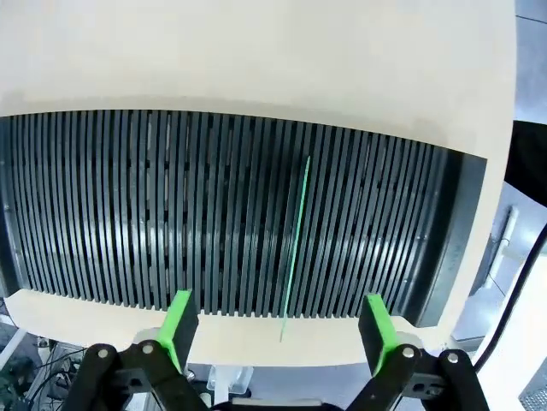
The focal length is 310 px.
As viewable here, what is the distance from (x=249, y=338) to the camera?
305 millimetres

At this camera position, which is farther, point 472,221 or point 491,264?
point 491,264

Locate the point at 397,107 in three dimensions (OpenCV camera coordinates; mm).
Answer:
(113, -97, 250)

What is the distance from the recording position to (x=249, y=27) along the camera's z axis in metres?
0.217

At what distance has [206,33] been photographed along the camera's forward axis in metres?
0.215

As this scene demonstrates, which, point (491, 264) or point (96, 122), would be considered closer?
point (96, 122)

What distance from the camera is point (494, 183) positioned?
28.6 cm

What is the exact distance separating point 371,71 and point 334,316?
0.232 metres

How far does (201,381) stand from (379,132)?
1644 millimetres

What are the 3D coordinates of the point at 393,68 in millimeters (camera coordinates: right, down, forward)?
(108, -131, 238)

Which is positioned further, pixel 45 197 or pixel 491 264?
pixel 491 264

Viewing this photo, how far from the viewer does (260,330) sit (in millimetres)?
302

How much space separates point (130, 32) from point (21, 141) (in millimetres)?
135

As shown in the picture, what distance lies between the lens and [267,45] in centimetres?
22.4

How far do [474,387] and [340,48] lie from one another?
252 mm

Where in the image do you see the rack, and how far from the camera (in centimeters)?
[129, 206], 23.4 centimeters

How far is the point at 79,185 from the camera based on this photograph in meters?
0.223

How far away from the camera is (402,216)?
0.260m
